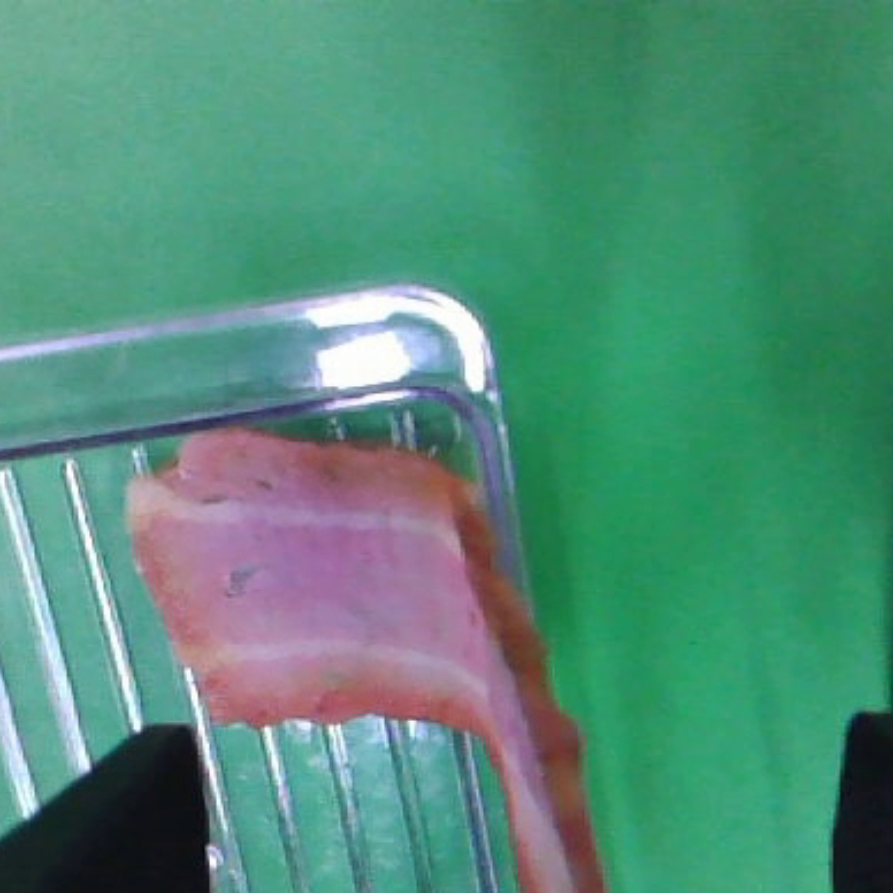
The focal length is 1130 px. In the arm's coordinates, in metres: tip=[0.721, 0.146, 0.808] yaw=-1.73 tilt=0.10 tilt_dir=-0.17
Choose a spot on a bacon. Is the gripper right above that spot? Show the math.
Bacon: pixel (339, 613)
Spot straight below the gripper: (510, 618)
Error right in the picture ≈ -0.027 m
Error up in the picture ≈ -0.005 m
Picture right, in the arm's axes = (cos(yaw), sin(yaw)) = (cos(-1.73), sin(-1.73)) = (-0.159, -0.987)
Picture up, in the arm's axes = (-sin(yaw), cos(yaw)) = (0.987, -0.159)
Move = error right × picture right + error up × picture up = -0.027 × (-0.159, -0.987) + (-0.005) × (0.987, -0.159) = (-0.001, 0.027) m
Target = tip + move = (0.721, 0.146) + (-0.001, 0.027) = (0.720, 0.173) m
Length of the move = √((-0.001)² + 0.027²) = 0.027 m
Lined up (within 0.02 m)? 0.027 ≥ 0.02, so no
